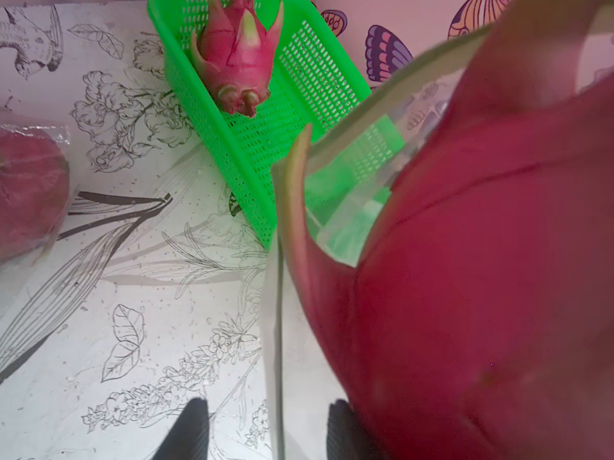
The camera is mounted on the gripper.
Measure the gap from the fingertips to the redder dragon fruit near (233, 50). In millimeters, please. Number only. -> 402
